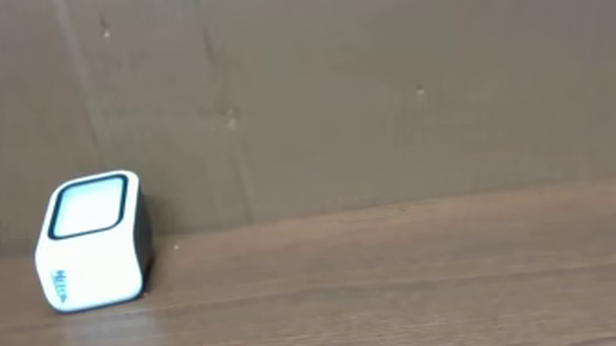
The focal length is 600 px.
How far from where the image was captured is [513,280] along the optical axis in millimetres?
454

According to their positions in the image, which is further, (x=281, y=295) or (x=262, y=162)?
(x=262, y=162)

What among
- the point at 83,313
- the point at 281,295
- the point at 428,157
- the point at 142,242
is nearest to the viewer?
the point at 281,295

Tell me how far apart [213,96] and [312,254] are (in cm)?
19.2

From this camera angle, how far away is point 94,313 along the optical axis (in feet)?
1.742

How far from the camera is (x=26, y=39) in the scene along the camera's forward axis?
2.023 feet

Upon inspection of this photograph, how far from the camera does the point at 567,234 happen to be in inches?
19.91

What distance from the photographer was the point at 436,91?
0.591 metres

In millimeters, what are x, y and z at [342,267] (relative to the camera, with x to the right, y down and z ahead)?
(30, 85, 526)

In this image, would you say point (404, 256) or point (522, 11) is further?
point (522, 11)

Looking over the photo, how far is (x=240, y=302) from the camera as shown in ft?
1.641

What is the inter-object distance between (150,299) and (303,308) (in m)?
0.153

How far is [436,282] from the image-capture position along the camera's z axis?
0.474 meters

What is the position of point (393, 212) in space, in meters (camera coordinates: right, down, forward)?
(0.088, 0.041, 0.612)

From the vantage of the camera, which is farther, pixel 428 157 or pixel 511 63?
pixel 428 157

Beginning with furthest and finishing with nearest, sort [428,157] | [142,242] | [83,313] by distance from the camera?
1. [428,157]
2. [142,242]
3. [83,313]

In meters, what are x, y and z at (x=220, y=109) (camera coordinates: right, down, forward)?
(-0.089, -0.064, 0.621)

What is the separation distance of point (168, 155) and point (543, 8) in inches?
15.58

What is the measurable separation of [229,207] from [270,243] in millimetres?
83

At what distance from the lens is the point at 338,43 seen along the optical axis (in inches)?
23.04

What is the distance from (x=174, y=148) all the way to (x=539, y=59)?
37.5cm

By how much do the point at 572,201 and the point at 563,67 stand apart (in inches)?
5.01

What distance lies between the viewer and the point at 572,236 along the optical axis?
19.70 inches
